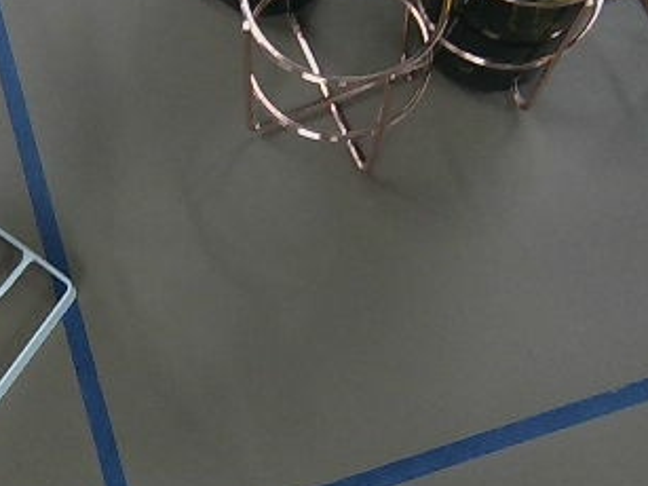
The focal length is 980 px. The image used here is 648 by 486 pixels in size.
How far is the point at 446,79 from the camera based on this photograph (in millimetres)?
512

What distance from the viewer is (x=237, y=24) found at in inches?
20.29

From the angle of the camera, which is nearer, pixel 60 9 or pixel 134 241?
pixel 134 241

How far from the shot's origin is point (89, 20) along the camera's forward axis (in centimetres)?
51.2

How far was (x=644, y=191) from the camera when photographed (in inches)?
19.74

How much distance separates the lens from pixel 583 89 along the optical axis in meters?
0.514

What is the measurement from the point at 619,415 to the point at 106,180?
26.9 cm

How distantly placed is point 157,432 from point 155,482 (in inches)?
0.90

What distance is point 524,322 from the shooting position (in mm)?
481

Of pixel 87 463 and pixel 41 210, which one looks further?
pixel 41 210

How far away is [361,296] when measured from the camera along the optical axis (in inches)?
18.90

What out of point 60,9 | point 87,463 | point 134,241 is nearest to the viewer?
point 87,463

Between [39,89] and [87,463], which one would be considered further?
[39,89]

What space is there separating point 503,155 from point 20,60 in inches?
10.03

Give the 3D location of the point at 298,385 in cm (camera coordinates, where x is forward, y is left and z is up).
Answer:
(46.7, 1.2, -6.7)

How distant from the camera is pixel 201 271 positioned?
479mm

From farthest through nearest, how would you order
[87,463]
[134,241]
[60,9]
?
[60,9]
[134,241]
[87,463]

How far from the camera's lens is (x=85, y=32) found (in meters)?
0.510

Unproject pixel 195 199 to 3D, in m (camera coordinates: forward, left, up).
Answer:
(0.489, 0.065, 0.022)

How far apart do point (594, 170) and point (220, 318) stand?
0.652 ft

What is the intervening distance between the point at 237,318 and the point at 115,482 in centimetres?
9.6

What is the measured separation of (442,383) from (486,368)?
2.2 cm

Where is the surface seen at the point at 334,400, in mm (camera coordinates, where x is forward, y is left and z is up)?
(466, -4, -74)
